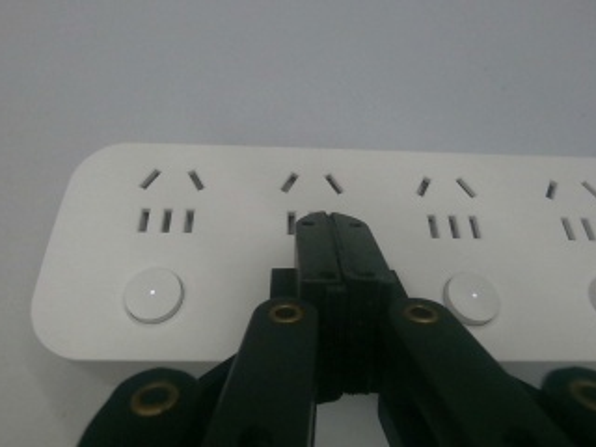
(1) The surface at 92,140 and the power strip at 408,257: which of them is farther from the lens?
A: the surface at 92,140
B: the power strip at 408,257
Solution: A
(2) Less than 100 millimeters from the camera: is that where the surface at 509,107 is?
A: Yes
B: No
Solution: B
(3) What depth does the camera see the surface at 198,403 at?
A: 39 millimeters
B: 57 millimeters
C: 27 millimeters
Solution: B
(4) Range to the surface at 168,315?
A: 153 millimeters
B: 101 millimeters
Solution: B
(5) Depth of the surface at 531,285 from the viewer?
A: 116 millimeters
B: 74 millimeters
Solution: A
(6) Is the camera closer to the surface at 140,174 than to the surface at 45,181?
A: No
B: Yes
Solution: B
